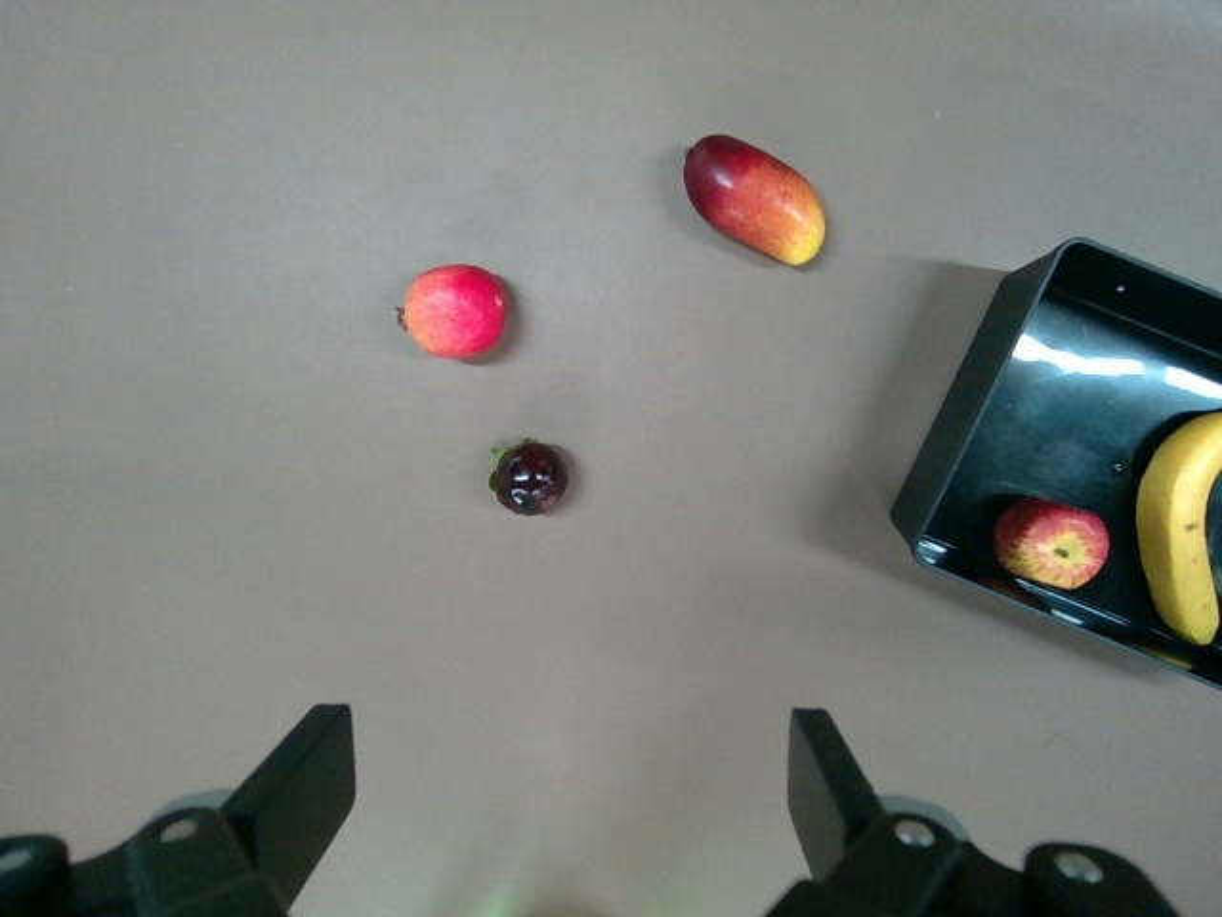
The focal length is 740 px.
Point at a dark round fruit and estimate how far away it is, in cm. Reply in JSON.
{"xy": [529, 478], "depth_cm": 59.2}
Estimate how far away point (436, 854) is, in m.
0.70
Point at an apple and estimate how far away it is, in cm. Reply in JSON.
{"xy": [1051, 543], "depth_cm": 54.3}
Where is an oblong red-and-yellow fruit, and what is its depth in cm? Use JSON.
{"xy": [755, 197], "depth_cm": 53.7}
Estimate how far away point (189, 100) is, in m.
0.62
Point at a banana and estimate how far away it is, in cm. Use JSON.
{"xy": [1182, 526], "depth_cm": 55.2}
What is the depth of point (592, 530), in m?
0.64
